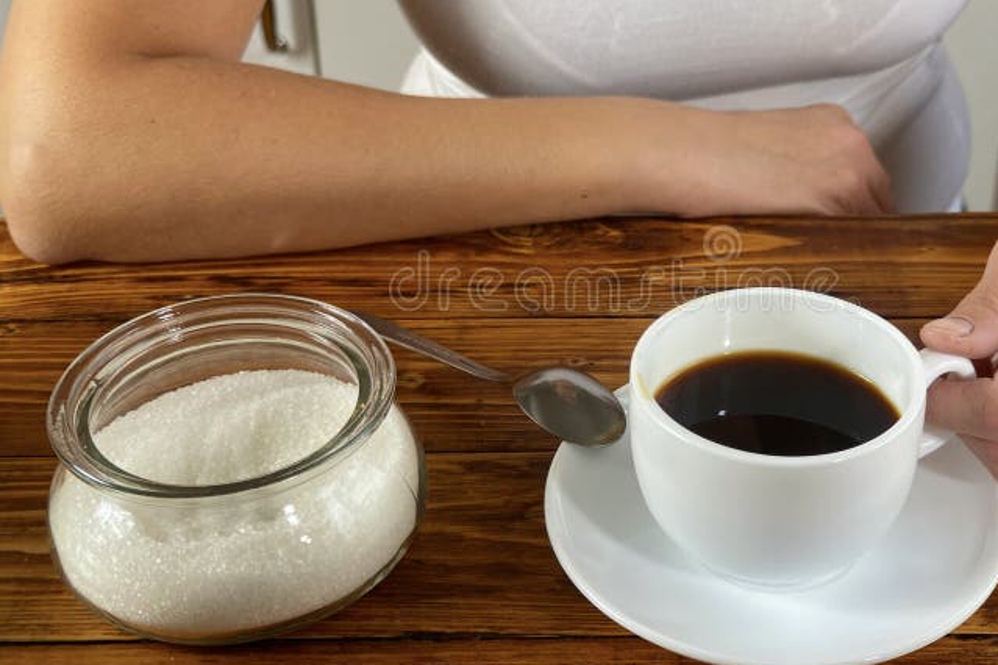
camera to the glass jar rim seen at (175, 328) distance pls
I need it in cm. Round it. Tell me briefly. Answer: 63 cm.
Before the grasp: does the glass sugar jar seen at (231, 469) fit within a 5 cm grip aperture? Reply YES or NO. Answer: NO
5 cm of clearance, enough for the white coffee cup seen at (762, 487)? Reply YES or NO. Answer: NO
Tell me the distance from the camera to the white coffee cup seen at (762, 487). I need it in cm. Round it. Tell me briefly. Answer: Around 56 cm.
